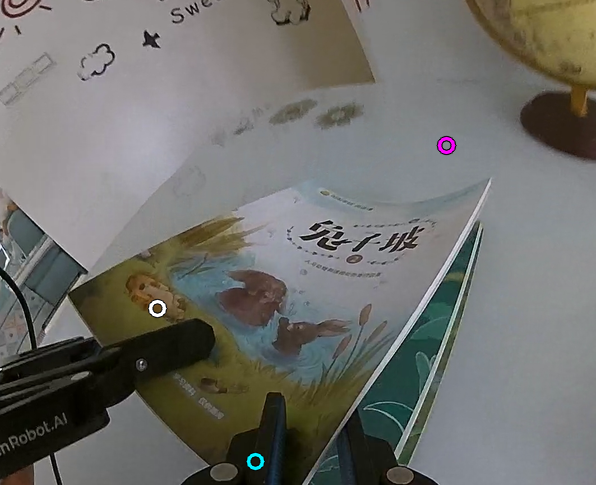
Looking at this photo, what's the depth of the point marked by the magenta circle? 13.0 inches
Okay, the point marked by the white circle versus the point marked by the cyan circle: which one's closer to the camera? the point marked by the cyan circle
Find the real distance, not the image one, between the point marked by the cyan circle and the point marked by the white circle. 4.2 inches
